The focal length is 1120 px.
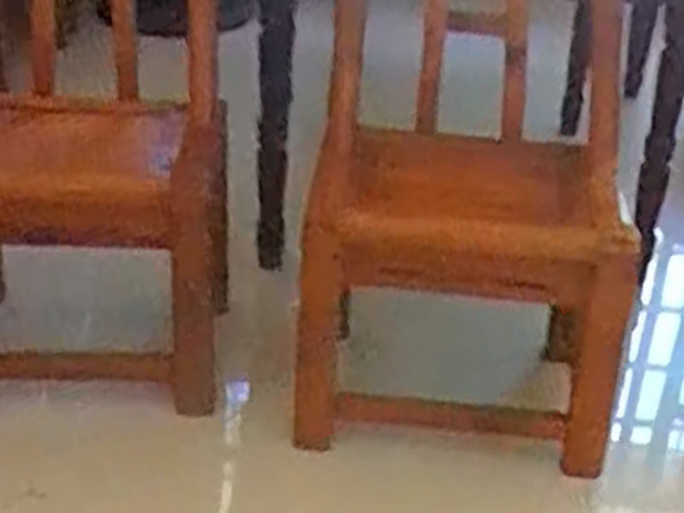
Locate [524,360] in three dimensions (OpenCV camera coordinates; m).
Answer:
(0.243, 0.138, 1.493)

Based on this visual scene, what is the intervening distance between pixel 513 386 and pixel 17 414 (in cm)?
66.1

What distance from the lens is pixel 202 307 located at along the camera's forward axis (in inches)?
55.38

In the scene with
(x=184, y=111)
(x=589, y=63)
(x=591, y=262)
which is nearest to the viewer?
(x=591, y=262)

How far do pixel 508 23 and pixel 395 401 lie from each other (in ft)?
1.612

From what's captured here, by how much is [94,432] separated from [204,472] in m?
0.154

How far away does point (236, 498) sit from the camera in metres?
1.512

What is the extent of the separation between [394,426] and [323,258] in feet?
0.877

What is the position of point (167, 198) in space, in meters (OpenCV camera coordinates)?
(-0.208, -0.070, 1.333)

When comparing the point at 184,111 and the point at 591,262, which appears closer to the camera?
the point at 591,262

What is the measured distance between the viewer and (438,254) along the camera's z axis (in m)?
1.266

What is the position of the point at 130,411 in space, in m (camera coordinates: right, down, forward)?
(-0.275, 0.201, 1.466)

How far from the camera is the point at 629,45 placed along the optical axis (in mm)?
1506

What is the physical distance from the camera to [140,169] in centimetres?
132.2

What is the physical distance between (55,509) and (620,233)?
2.711 feet

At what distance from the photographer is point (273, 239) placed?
168.8cm

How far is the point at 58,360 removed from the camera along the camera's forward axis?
4.698ft

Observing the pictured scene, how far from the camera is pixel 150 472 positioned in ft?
4.914

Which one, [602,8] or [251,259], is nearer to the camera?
[602,8]

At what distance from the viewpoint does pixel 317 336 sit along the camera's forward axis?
1332 millimetres

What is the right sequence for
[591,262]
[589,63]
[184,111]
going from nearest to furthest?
[591,262]
[184,111]
[589,63]

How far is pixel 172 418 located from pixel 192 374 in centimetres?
7.1

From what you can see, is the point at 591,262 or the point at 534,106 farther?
the point at 534,106
